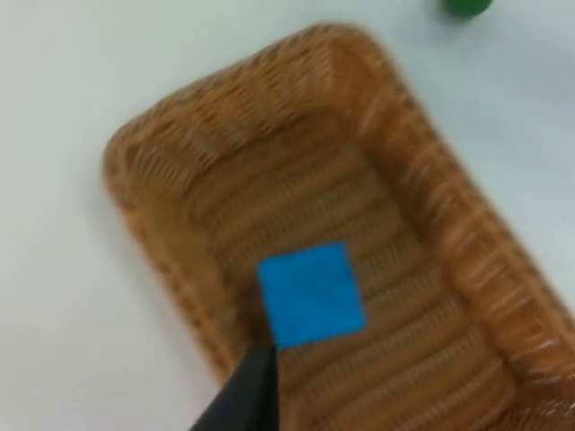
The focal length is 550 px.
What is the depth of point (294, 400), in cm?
33.6
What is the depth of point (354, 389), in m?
0.34
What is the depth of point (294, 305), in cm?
30.5
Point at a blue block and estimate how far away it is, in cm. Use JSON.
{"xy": [312, 301], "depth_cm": 30.5}
